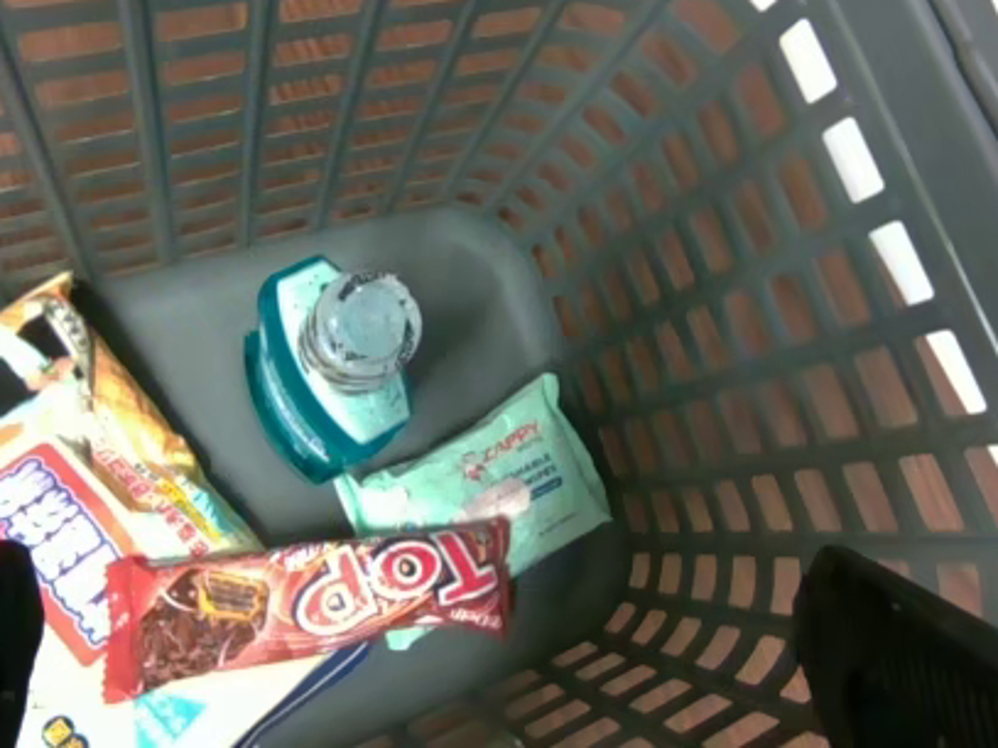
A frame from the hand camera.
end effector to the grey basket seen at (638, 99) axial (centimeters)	25.0
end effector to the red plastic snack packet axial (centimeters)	16.6
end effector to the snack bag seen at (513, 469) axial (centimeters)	23.7
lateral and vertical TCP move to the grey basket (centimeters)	right: 9.0, up: 0.7
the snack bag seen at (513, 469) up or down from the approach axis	down
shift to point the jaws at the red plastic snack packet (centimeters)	left: 5.4, down: 17.8
